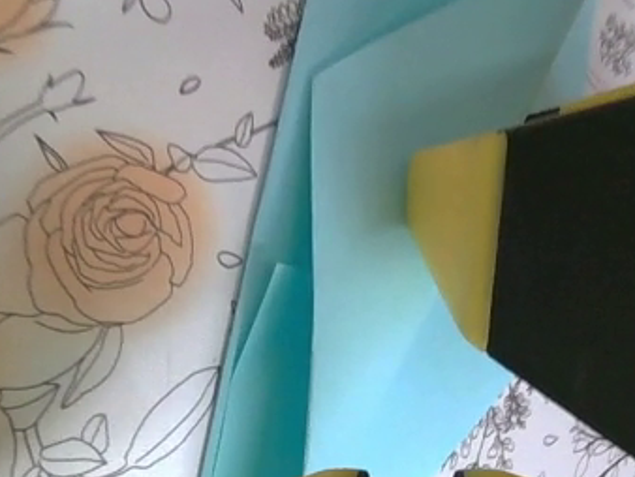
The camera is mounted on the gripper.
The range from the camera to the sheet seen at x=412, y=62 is 6.1 inches.
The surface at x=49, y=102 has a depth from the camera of 4.4 inches.
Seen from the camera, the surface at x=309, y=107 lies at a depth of 5.5 inches.
